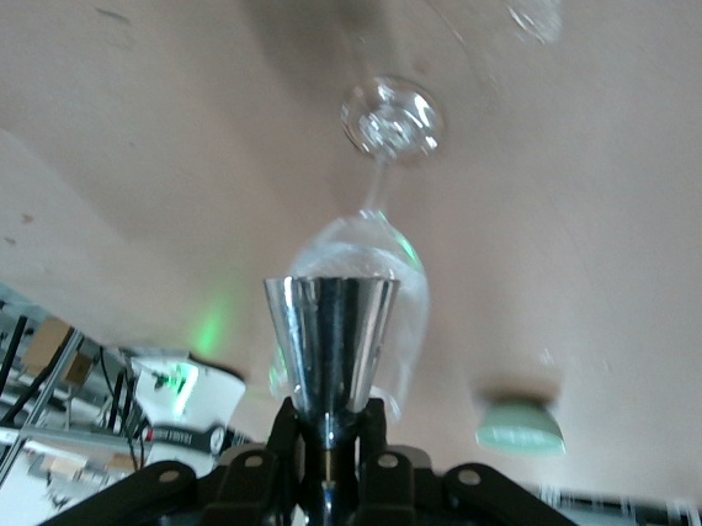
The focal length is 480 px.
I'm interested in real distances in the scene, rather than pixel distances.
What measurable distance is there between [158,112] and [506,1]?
0.836ft

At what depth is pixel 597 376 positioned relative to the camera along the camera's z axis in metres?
0.610

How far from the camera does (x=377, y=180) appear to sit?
0.379 metres

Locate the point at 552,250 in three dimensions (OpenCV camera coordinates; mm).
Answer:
(176, -11, 411)

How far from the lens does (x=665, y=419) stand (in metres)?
0.695

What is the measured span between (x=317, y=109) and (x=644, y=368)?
1.663 feet

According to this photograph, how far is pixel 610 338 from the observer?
522mm

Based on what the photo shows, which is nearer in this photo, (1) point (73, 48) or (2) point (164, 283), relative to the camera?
(1) point (73, 48)

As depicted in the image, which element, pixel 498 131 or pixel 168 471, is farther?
pixel 498 131

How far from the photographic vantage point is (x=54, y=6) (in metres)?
0.300

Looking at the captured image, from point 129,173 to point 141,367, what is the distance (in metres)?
0.559

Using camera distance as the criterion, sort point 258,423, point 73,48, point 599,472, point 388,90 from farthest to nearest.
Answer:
point 258,423, point 599,472, point 73,48, point 388,90

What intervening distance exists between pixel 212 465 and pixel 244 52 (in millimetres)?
730

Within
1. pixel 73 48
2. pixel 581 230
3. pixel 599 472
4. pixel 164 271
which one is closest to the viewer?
pixel 73 48

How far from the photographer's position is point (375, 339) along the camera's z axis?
0.445ft

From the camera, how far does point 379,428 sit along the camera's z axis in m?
0.140

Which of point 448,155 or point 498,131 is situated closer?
point 498,131

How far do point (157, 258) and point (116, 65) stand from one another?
0.883 ft

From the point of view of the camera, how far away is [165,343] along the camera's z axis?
817mm

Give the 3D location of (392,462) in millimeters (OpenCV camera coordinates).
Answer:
(10, 49, 117)

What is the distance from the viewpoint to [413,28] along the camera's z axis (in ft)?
0.882

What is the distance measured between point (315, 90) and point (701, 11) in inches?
8.47

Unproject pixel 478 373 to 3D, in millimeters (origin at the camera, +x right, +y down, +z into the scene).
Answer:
(182, 158, 676)
